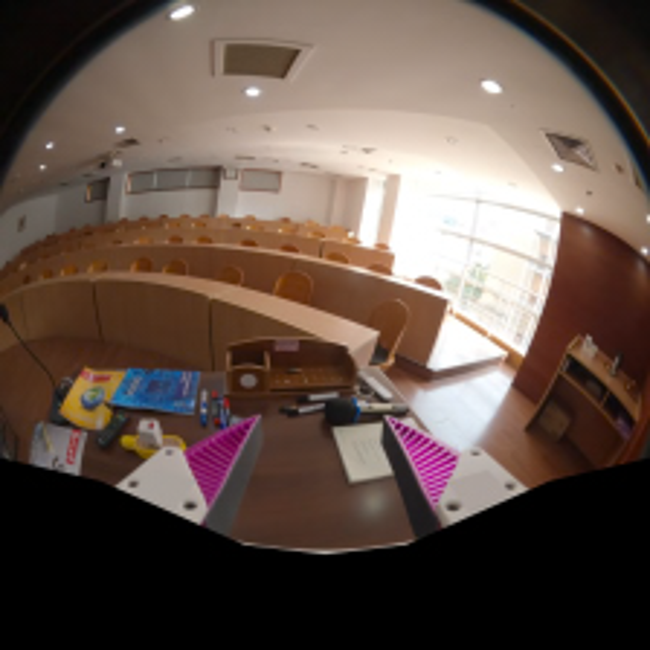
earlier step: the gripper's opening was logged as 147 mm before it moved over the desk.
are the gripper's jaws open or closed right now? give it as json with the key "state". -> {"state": "open"}
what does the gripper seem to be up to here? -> tidying or picking up items on a desk
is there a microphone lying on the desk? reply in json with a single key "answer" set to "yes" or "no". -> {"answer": "yes"}
Please tell me the depth of the spot at (149, 317) as seen from the camera. (in m) Return JSON. -> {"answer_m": 2.07}
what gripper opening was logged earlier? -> 147 mm
